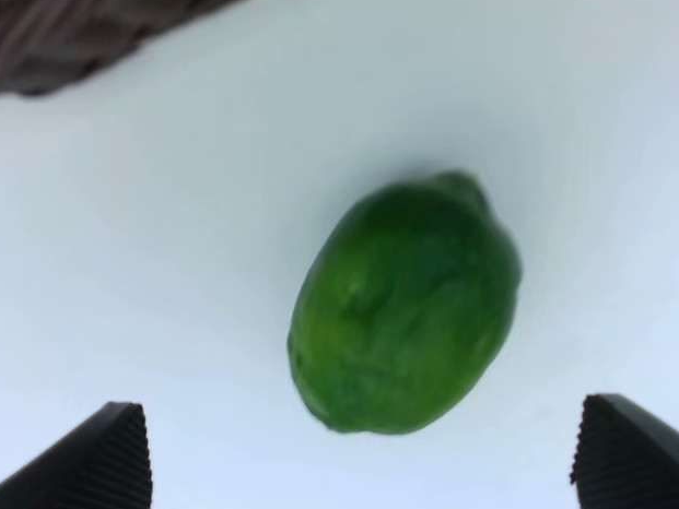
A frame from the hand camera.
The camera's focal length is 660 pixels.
**Question:** Find the distance between the lime near (405, 306) and the camera. Use inches. Say it as you would aloud.
**Answer:** Seven inches.

**Question:** 20 inches: is the point at (660, 12) farther than that from the camera? Return a boolean.
**Answer:** False

**Question:** Could you work out the distance between the lime near (405, 306) and the point at (81, 223)? Use inches. Say it as you would aloud.
**Answer:** Five inches.

**Question:** How much distance separates the camera from the point at (258, 487)? Use inches. Say it as you would aloud.
**Answer:** Ten inches.

**Question:** Is the point at (364, 267) more than 3 inches from where the picture was taken? Return a boolean.
**Answer:** True

**Question:** Depth reading at the point at (315, 253)? Use inches. Say it as you would aloud.
**Answer:** Nine inches.

**Question:** What's the distance to the point at (119, 310) from the camera position? Use inches. Say it as you would aloud.
**Answer:** Ten inches.

**Question:** From the camera, how far is the point at (81, 223)? Use inches. Say it as you would aloud.
**Answer:** Ten inches.

